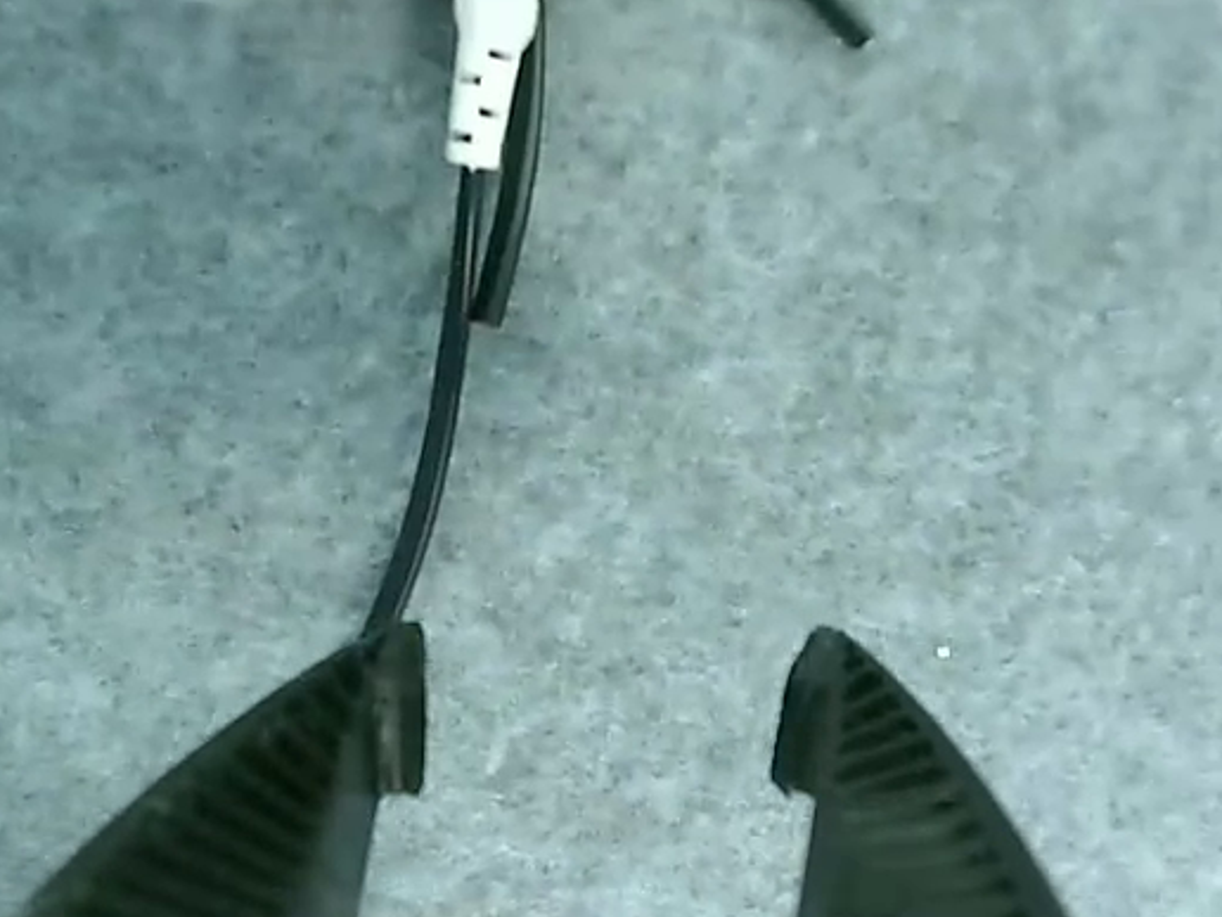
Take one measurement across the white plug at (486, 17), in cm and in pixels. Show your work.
Real span ≈ 1.0 cm
Edges: (454, 8), (533, 31)
Apparent span = √((533 − 454)² + (31 − 8)²) = 82 px
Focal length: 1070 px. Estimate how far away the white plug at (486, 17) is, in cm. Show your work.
Distance = focal length × real span ÷ apparent span = 1070 × 1.0 ÷ 82 = 13.0 cm
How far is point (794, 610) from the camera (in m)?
0.171
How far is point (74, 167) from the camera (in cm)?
15.5
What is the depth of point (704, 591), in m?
0.170
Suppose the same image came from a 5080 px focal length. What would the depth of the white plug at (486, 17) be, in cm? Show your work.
Distance = focal length × real span ÷ apparent span = 5080 × 1.0 ÷ 82 = 62.0 cm
